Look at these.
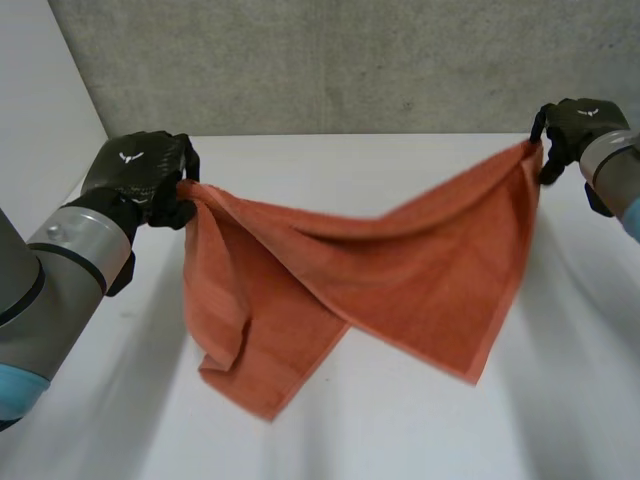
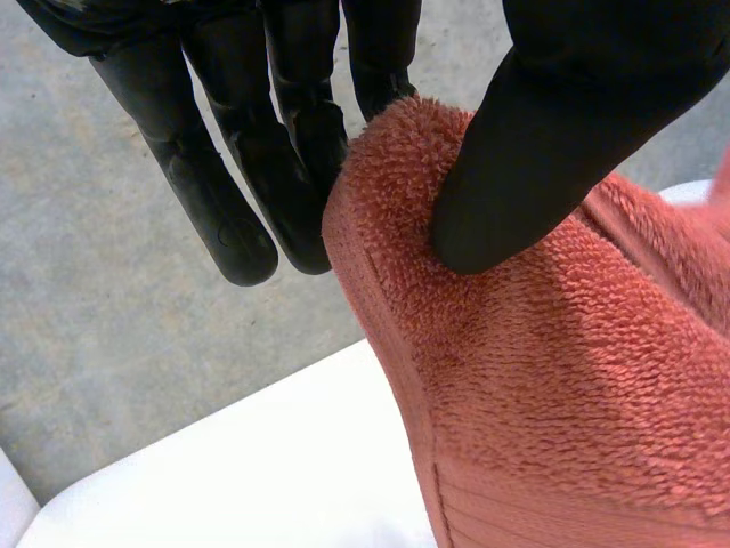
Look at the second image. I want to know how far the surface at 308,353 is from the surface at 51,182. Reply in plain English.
approx 0.419m

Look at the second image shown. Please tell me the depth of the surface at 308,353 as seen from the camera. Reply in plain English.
I'd estimate 0.703m.

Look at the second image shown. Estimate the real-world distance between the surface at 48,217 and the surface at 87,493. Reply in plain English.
roughly 0.361m

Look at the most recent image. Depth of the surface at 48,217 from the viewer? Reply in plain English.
Looks like 0.577m.

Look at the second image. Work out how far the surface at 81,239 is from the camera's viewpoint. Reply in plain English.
The depth is 0.591m.

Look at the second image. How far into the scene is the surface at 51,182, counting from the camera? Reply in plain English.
The depth is 0.574m.

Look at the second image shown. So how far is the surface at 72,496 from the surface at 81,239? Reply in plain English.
Looks like 0.338m.

